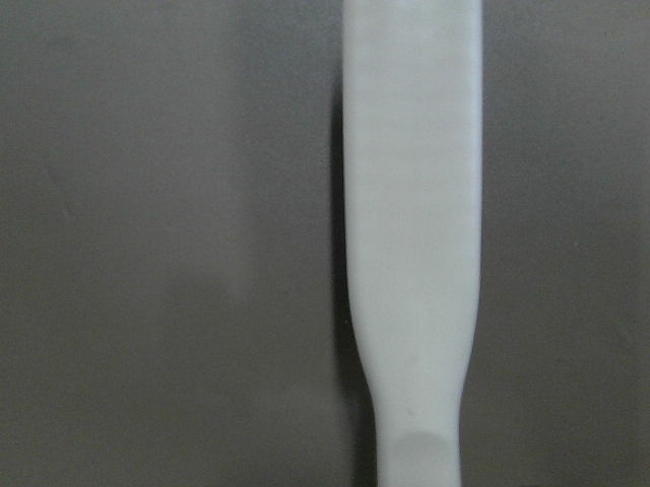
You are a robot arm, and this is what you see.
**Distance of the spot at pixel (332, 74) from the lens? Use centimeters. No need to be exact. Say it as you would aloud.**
Nineteen centimetres

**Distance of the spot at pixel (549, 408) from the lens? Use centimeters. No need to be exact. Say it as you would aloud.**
Nineteen centimetres

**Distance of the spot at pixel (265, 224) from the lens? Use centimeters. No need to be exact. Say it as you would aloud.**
Twenty centimetres

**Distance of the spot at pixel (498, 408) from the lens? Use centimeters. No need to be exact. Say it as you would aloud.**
Nineteen centimetres

